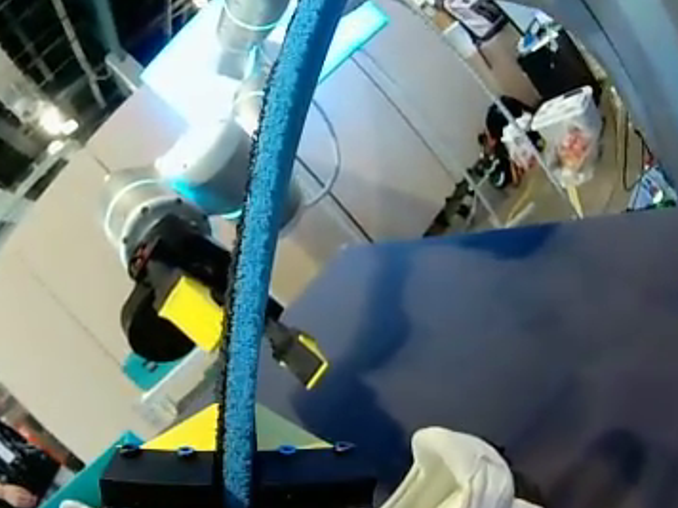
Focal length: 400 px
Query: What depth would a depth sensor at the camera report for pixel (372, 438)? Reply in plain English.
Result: Around 0.44 m.
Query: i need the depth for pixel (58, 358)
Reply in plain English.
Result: Estimated at 1.93 m.
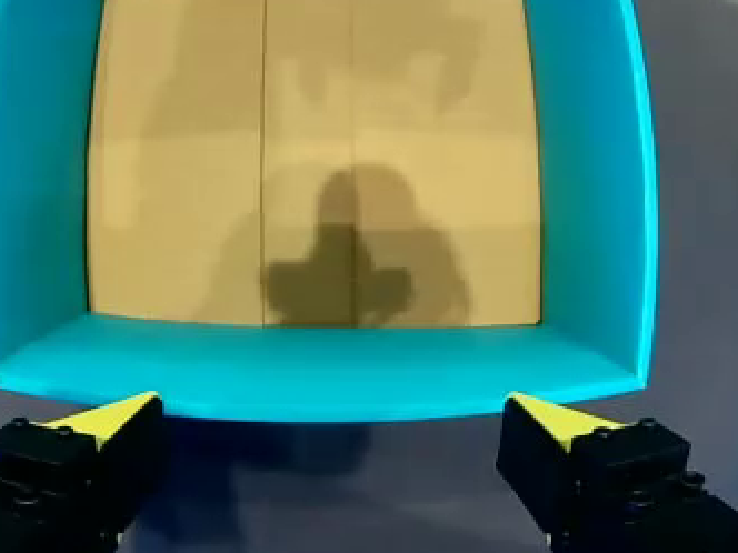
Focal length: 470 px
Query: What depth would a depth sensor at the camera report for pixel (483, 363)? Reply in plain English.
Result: Around 0.27 m.
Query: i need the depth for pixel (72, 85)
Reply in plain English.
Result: Estimated at 0.28 m.
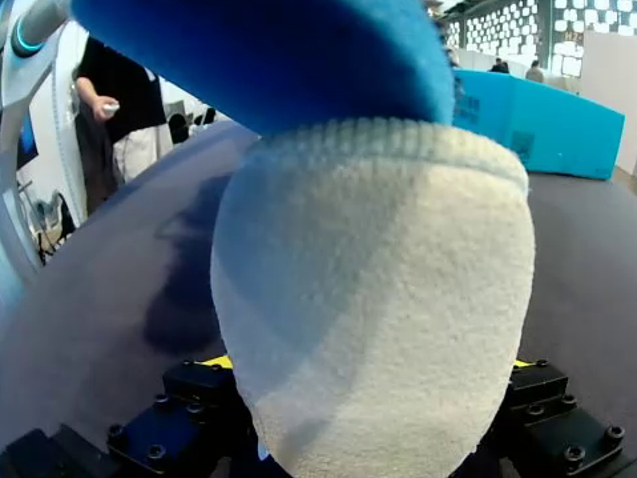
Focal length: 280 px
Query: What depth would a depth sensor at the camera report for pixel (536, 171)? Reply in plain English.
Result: Around 0.32 m.
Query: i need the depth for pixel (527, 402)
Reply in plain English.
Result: Estimated at 0.05 m.
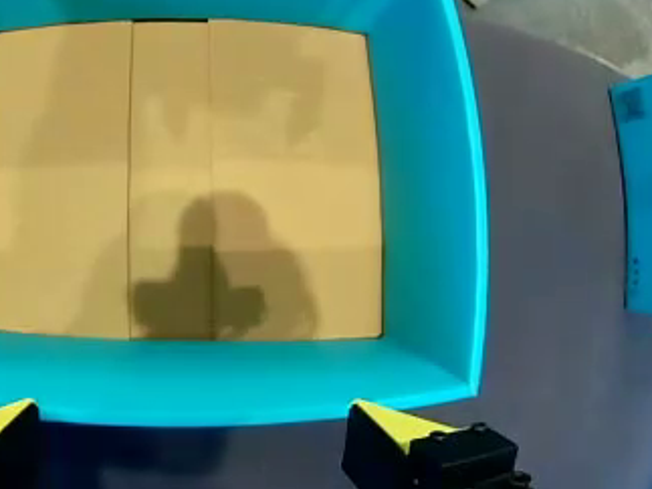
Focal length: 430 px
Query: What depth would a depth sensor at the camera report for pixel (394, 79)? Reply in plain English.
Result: Around 0.33 m.
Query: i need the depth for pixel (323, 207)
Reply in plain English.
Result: Estimated at 0.35 m.
